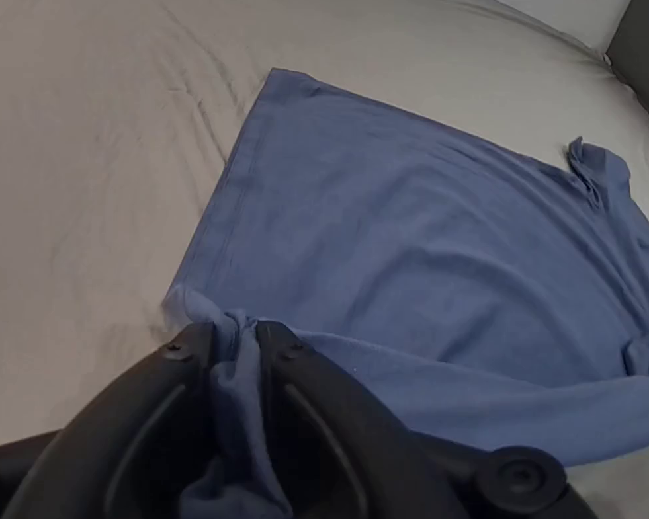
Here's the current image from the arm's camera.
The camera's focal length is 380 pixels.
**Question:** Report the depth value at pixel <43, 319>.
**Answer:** about 20.3 centimeters

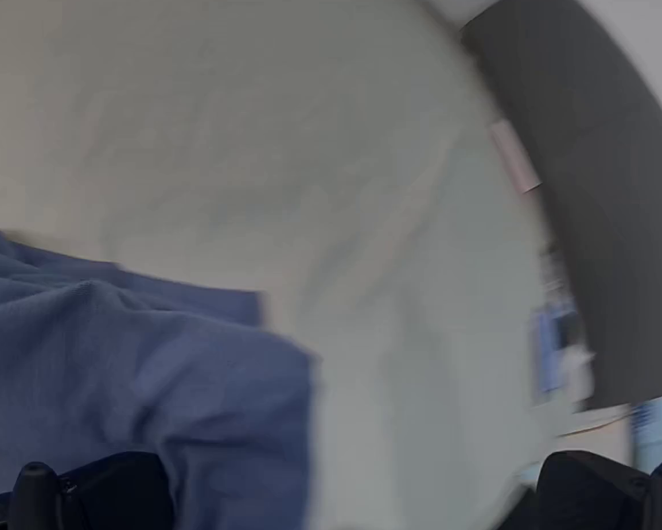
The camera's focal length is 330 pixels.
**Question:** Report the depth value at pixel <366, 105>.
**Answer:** about 34.3 centimeters

